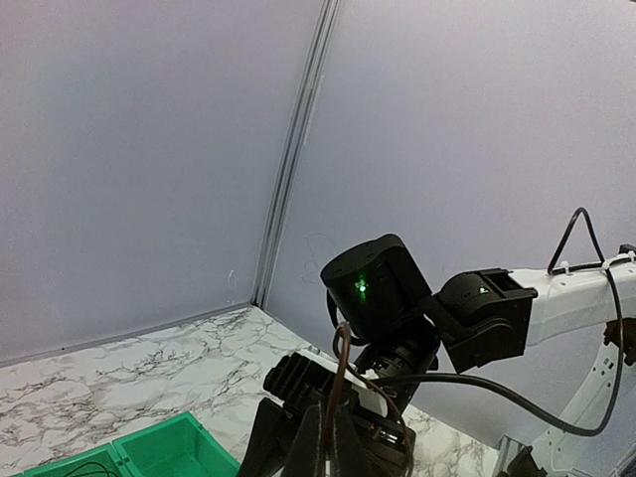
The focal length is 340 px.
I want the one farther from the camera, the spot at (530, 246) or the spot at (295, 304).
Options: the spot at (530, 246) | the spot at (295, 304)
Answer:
the spot at (295, 304)
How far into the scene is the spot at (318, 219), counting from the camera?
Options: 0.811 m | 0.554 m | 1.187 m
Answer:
0.811 m
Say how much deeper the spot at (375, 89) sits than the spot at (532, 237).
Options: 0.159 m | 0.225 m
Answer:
0.159 m
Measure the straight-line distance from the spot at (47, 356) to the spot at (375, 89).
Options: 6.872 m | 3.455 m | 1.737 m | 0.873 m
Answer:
0.873 m
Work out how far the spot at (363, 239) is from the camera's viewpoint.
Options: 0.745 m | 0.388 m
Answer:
0.745 m
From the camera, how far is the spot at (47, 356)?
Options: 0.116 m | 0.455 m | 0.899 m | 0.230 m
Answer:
0.455 m
